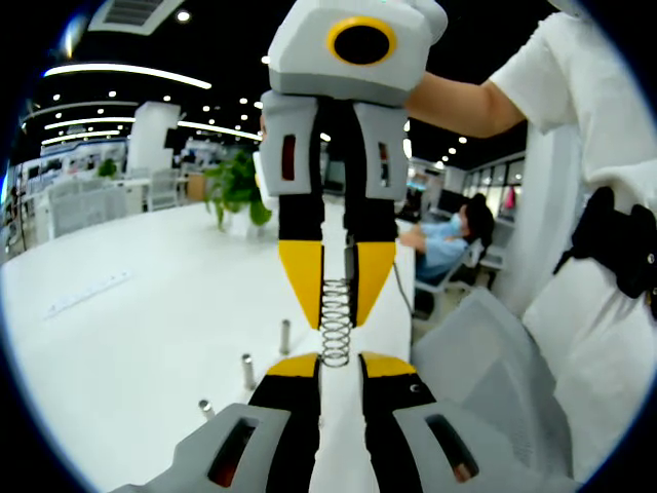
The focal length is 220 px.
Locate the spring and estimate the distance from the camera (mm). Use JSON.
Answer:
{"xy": [336, 317], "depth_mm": 111}

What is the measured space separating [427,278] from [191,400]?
3.490ft

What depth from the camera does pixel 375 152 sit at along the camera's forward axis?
0.107 m

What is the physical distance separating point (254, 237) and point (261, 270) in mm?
246

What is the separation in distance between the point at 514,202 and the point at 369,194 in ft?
9.881

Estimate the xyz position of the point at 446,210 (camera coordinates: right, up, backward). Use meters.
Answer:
(1.689, 0.632, -3.029)

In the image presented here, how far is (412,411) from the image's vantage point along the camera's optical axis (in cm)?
5.2

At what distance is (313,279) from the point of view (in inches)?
4.05

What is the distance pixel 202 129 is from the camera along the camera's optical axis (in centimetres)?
444.0

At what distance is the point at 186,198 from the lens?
3.292 meters

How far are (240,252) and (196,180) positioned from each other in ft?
13.261

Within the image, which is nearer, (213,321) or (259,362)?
(259,362)

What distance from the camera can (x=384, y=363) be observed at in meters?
0.088

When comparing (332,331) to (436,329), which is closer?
(332,331)

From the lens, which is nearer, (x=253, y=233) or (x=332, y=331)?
(x=332, y=331)

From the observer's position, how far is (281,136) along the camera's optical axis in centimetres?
9.8

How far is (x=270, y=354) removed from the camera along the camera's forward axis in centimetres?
27.6

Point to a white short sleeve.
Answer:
[554,62]

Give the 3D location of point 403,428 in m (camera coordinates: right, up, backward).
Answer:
(0.019, -0.050, -0.044)
